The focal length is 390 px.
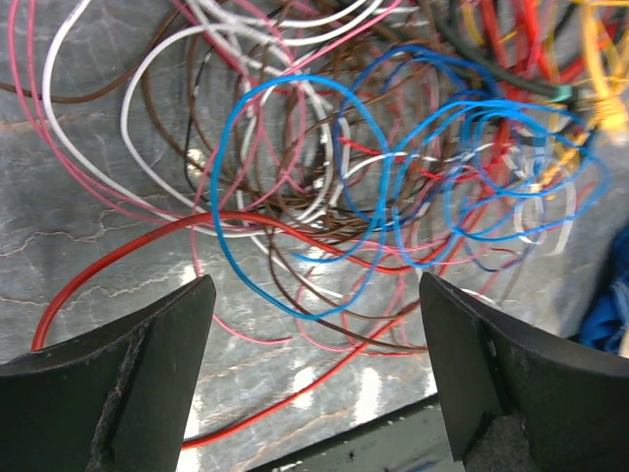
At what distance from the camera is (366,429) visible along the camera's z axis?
271mm

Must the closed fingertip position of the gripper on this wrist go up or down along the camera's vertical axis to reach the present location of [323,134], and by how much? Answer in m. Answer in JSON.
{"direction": "up", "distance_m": 0.064}

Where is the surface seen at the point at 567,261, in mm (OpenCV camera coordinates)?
(250, 24, 385)

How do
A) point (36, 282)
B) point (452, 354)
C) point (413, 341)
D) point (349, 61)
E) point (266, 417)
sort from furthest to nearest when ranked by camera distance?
point (413, 341)
point (266, 417)
point (349, 61)
point (36, 282)
point (452, 354)

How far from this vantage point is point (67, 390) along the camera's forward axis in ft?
0.209

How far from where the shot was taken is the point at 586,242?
0.400m

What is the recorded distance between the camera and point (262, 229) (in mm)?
177

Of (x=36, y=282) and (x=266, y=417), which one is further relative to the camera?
(x=266, y=417)

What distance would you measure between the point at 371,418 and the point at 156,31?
0.854 feet

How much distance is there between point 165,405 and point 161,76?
0.114 metres

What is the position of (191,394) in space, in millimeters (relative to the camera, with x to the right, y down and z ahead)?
(-42, 51, 123)

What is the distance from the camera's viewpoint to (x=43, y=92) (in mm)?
109

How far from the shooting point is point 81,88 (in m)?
0.130

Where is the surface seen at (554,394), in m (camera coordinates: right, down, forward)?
(0.039, 0.026, 0.063)

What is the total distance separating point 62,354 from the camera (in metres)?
0.075

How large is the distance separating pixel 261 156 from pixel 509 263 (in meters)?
0.243

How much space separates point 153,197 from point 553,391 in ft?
0.470

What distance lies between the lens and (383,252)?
0.225 meters

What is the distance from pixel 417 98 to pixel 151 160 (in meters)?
0.135

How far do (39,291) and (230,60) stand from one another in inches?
4.35

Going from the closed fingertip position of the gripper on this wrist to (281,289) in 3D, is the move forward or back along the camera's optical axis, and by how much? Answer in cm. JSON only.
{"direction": "forward", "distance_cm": 4.5}

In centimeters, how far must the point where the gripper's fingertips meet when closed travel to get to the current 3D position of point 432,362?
5.0

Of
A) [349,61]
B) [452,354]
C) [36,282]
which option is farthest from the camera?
[349,61]

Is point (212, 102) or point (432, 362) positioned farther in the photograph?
point (212, 102)

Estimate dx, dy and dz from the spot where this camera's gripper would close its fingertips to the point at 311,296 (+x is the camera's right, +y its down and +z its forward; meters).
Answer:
(-0.003, 0.013, 0.060)

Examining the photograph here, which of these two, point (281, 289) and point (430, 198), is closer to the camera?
point (281, 289)

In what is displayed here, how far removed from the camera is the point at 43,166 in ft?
0.426
